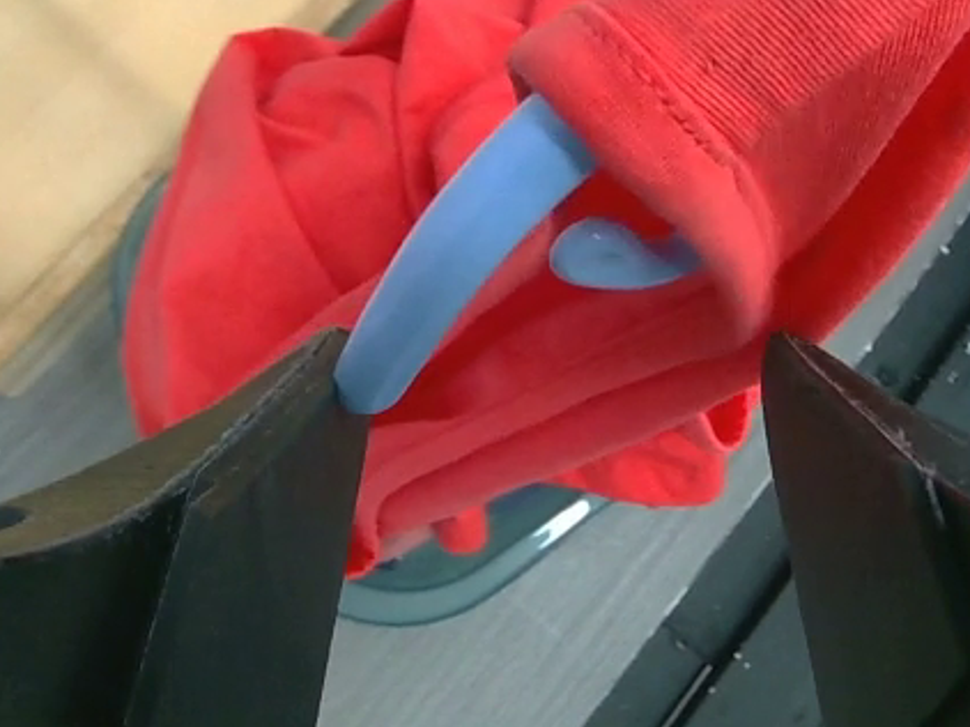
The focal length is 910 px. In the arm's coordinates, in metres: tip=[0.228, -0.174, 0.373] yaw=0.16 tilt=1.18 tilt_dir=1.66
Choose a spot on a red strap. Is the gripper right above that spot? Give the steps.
Red strap: at (863, 24)
Spot straight below the gripper: (553, 361)
Error right in the image ≈ 0.030 m
Error up in the image ≈ 0.033 m
Image right, in the arm's axes = (cos(yaw), sin(yaw)) = (cos(0.16), sin(0.16)) = (0.987, 0.159)
Image up, in the arm's axes = (-sin(yaw), cos(yaw)) = (-0.159, 0.987)
Move = error right × image right + error up × image up = 0.030 × (0.987, 0.159) + 0.033 × (-0.159, 0.987) = (0.024, 0.037) m
Target = tip + move = (0.228, -0.174) + (0.024, 0.037) = (0.252, -0.137) m
Length of the move = √(0.024² + 0.037²) = 0.044 m
Lined up (within 0.02 m)? 0.044 ≥ 0.02, so no
